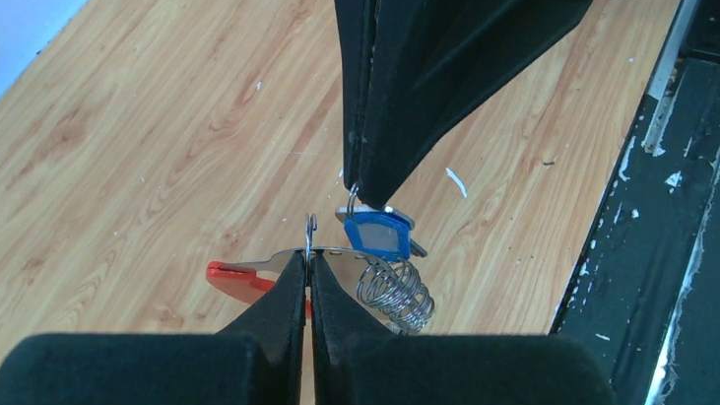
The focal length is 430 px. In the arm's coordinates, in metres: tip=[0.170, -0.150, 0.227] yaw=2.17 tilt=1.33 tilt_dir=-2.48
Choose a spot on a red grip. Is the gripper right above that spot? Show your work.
Red grip: pixel (237, 278)
Going straight down, the gripper lands at: (375, 343)
Gap right in the picture ≈ -0.033 m
Gap up in the picture ≈ -0.002 m
Picture right, in the arm's axes = (cos(yaw), sin(yaw)) = (cos(2.17), sin(2.17)) = (-0.564, 0.826)
Picture up, in the arm's axes = (-sin(yaw), cos(yaw)) = (-0.826, -0.564)
Move = gap right × picture right + gap up × picture up = -0.033 × (-0.564, 0.826) + (-0.002) × (-0.826, -0.564) = (0.020, -0.026) m
New position = tip + move = (0.170, -0.150) + (0.020, -0.026) = (0.190, -0.176) m
Length of the move = √(0.020² + (-0.026)²) = 0.033 m
Lined up (within 0.02 m)? 0.033 ≥ 0.02, so no
